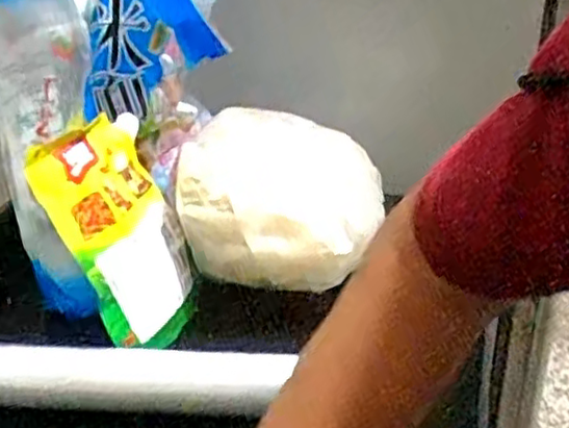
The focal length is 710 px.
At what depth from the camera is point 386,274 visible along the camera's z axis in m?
0.371

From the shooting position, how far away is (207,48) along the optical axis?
70.8 cm

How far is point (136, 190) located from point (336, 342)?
30.3 cm

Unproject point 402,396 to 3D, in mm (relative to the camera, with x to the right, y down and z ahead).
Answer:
(64, 99, 388)

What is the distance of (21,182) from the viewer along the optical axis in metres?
0.591

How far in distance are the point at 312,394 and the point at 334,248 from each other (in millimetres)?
240

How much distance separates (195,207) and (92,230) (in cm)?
8.8

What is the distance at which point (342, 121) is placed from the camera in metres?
1.033

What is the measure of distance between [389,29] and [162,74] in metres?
0.430

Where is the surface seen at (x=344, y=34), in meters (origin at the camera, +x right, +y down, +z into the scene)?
(0.081, -0.240, 0.944)

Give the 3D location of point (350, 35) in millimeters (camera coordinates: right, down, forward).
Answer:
(89, -241, 953)

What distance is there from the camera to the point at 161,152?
2.464 feet

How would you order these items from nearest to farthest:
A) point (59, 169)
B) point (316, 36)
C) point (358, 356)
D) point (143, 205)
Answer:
point (358, 356)
point (59, 169)
point (143, 205)
point (316, 36)

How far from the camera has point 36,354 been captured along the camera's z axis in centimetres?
54.1

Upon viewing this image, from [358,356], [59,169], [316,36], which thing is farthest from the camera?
[316,36]

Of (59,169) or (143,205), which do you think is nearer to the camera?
(59,169)

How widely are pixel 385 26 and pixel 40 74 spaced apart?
54.0cm

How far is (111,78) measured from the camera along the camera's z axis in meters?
0.676

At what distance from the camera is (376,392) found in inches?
14.84

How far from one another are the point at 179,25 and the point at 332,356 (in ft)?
1.319

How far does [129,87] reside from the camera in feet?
2.211

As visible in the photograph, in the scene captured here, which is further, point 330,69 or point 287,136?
point 330,69
